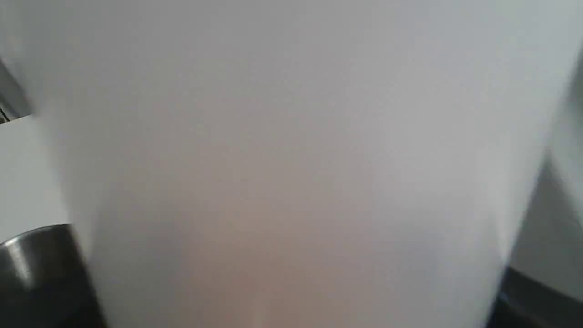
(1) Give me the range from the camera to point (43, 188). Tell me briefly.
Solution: Estimated at 59.5cm.
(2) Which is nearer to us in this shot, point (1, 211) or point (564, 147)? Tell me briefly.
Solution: Point (1, 211), it seems.
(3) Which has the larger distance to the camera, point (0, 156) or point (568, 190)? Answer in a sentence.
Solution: I'd go with point (568, 190).
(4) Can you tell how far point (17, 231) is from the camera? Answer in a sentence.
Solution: It's roughly 50.4cm from the lens.
